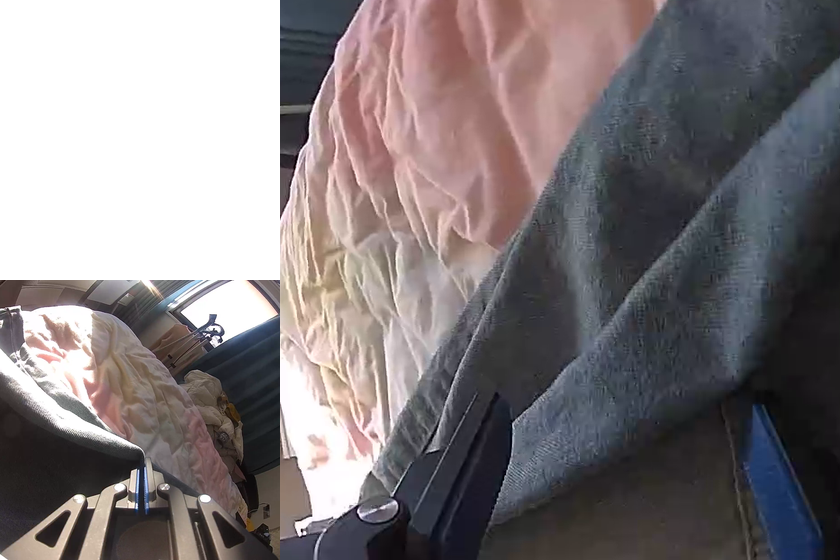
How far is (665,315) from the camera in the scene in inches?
4.58

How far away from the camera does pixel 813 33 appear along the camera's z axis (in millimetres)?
87

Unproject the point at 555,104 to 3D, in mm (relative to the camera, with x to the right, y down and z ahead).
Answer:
(-3, -72, 220)

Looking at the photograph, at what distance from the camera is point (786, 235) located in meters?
0.091

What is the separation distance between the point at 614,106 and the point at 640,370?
0.063 meters

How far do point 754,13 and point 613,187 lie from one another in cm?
5.4

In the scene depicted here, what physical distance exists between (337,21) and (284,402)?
120.9cm

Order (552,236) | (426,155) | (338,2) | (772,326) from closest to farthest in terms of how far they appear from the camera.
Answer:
(772,326) → (552,236) → (426,155) → (338,2)

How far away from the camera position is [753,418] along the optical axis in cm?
10.2

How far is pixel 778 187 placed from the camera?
0.091 meters

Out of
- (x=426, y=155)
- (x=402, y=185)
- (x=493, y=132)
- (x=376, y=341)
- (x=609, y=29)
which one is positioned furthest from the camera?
(x=376, y=341)

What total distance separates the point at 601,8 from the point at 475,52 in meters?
0.088

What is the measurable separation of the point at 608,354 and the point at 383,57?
0.297 m

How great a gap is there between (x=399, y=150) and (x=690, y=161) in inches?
9.69

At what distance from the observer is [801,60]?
0.091 m

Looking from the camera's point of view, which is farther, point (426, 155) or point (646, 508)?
point (426, 155)

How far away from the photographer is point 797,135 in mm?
86

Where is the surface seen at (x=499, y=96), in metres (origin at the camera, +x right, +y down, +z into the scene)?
(-0.029, -0.085, 0.248)

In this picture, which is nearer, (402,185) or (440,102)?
(440,102)

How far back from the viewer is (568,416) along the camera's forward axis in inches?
5.69

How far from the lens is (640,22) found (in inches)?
7.08

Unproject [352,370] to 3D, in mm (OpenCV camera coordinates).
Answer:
(-184, 80, 458)

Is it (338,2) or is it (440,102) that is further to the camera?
(338,2)
